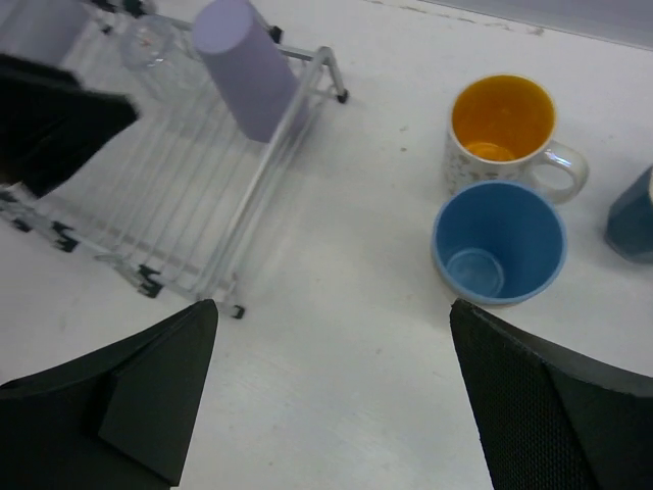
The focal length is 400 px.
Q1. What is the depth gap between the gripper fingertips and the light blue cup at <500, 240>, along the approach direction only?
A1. 15.4 cm

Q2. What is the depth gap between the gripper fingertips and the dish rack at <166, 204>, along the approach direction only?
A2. 29.7 cm

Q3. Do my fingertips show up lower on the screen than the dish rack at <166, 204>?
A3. Yes

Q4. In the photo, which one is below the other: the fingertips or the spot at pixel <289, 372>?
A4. The spot at pixel <289, 372>

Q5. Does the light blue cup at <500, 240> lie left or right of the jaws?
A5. Right

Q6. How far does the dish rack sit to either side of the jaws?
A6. Left: 21.7 cm

